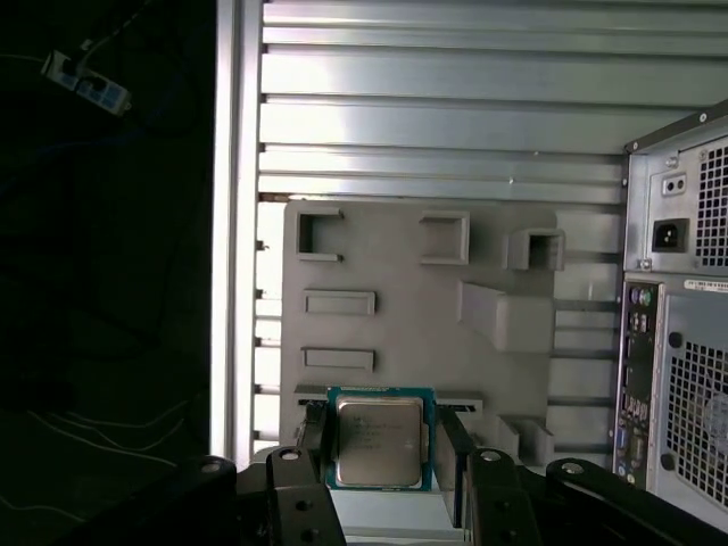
camera to the cpu at (378, 447) distance pls
Tell me briefly.
15.5 centimetres from the camera.
What's the range from the camera to the spot at pixel (432, 30)? Answer in a sentence.
I'd estimate 35.7 centimetres.
hey which is further back, the grey tray at (398, 243) or the spot at pixel (198, 137)
Answer in a sentence.
The spot at pixel (198, 137) is the more distant one.
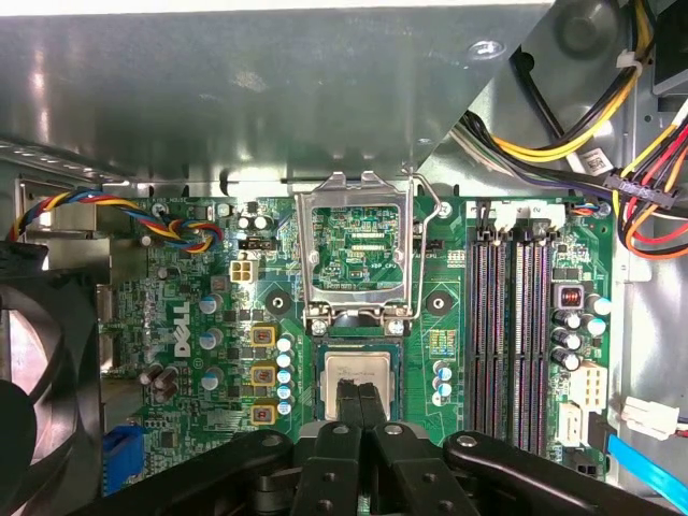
camera to the cpu at (361, 364) distance pls
Tell me briefly.
19.5 centimetres from the camera.
What's the range from the camera to the spot at pixel (340, 43)? Answer in a sentence.
I'd estimate 6.7 centimetres.
hey which is further back, the spot at pixel (211, 149) or the spot at pixel (188, 184)
Answer in a sentence.
The spot at pixel (188, 184) is the more distant one.
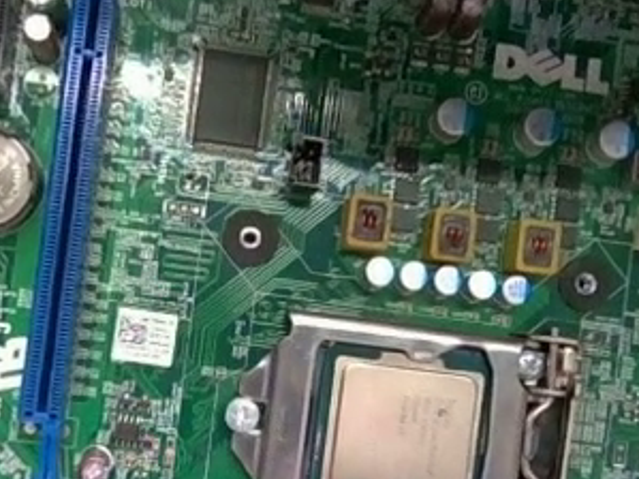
camera to the cpu at (400, 430) distance pls
Tell me briefly.
17.8 centimetres from the camera.
What's the range from the camera to the green motherboard at (221, 214)? Answer in a sentence.
I'd estimate 18.3 centimetres.
